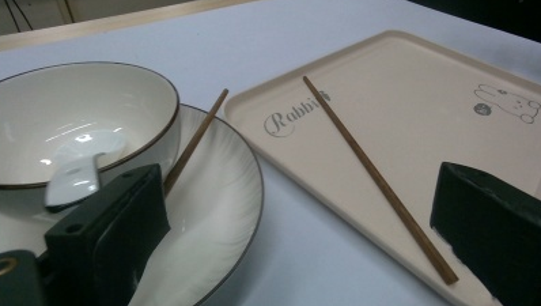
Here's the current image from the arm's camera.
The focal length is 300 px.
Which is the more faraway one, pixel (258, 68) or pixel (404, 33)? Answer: Pixel (404, 33)
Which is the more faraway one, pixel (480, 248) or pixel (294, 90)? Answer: Pixel (294, 90)
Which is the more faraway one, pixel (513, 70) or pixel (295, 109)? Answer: Pixel (513, 70)
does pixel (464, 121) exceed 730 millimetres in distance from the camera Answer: No
